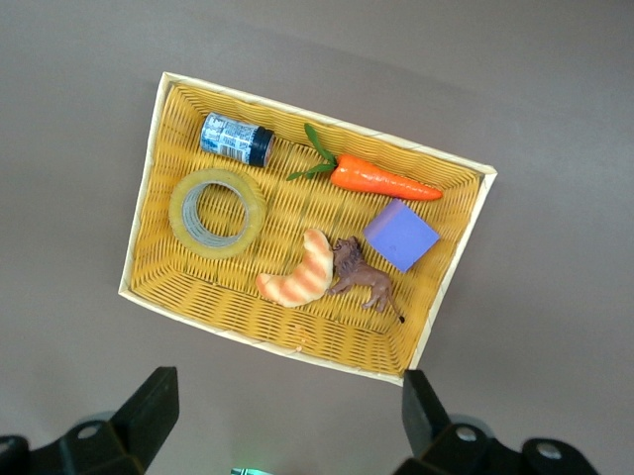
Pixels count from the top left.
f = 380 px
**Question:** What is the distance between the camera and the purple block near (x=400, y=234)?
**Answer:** ~45.0 centimeters.

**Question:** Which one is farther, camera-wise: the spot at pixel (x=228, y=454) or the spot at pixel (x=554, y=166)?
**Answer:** The spot at pixel (x=228, y=454).

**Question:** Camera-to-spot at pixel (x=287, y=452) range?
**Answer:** ~59.5 centimeters.

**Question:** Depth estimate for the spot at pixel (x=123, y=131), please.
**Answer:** ~50.1 centimeters.

